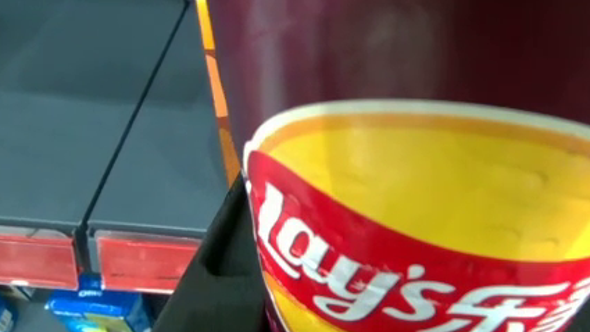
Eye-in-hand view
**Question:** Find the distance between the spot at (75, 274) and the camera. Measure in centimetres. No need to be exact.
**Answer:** roughly 34 cm

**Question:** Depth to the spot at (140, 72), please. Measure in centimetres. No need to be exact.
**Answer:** roughly 45 cm

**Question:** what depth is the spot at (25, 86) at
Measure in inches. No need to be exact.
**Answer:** roughly 17 in

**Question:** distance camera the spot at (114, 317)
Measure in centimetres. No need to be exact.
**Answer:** roughly 65 cm

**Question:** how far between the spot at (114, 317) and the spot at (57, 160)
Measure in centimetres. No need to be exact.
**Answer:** roughly 35 cm

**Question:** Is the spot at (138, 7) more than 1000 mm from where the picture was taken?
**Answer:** no

